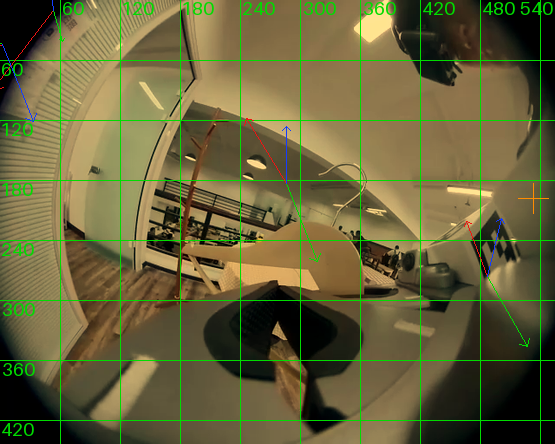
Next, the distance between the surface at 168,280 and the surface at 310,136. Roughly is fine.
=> 9 ft
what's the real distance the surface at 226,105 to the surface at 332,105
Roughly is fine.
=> 6 ft
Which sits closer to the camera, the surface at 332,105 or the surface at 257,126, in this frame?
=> The surface at 257,126
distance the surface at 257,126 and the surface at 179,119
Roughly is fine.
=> 3 ft
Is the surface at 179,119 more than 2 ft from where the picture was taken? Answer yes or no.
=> Yes
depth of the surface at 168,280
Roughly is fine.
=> 4 ft
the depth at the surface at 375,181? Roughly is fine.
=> 8 ft
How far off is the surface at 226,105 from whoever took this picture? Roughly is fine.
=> 4 ft
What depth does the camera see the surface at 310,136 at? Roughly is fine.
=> 6 ft
